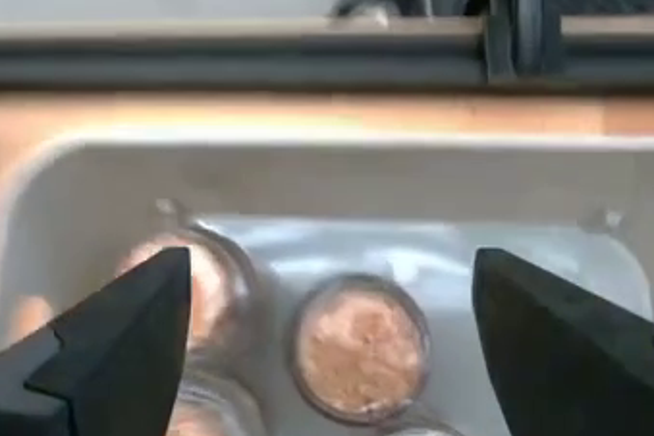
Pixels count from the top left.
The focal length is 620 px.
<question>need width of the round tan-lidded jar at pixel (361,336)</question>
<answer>Roughly 0.034 m</answer>
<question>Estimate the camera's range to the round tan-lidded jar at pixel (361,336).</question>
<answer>Roughly 0.157 m</answer>
